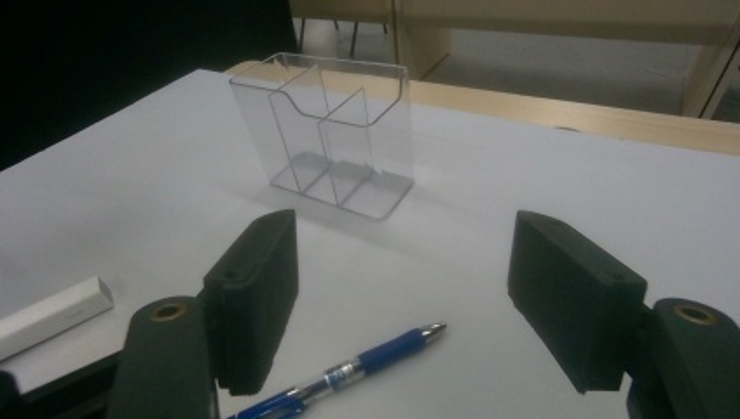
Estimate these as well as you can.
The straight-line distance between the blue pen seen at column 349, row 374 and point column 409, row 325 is 4.7 centimetres.
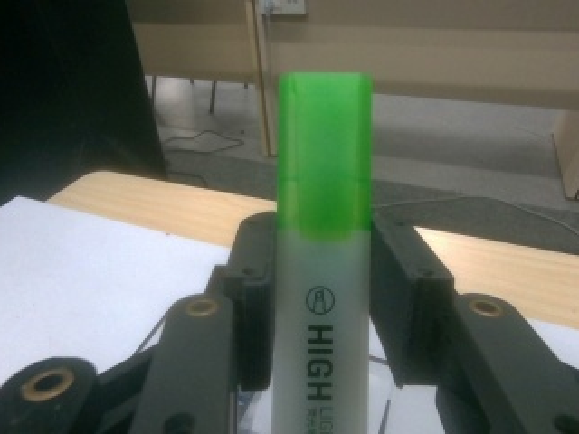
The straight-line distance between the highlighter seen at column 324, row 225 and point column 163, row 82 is 300.8 centimetres.
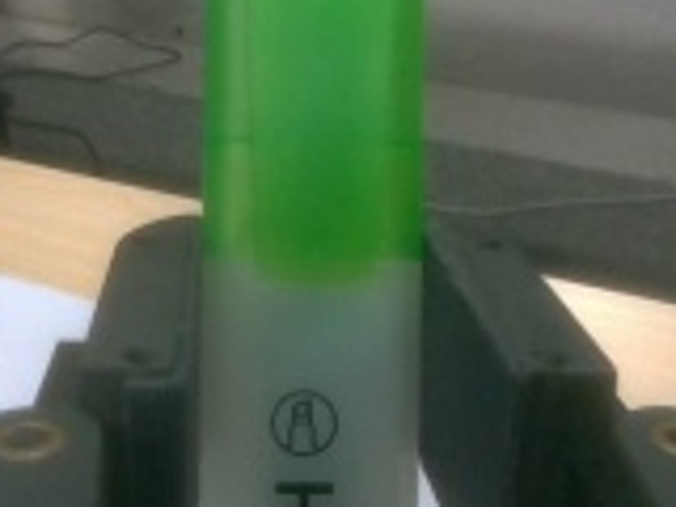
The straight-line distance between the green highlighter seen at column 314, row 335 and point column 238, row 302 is 0.8 centimetres.
